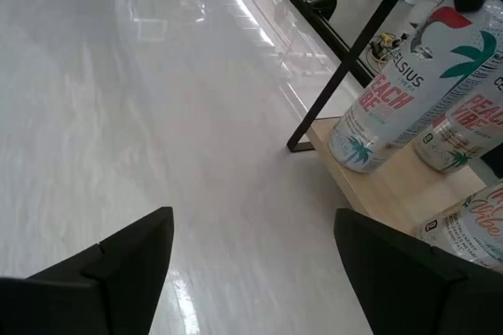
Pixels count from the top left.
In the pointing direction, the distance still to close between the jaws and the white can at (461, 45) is 4in.
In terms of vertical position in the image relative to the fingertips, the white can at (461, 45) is further up.
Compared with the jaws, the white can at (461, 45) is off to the right.
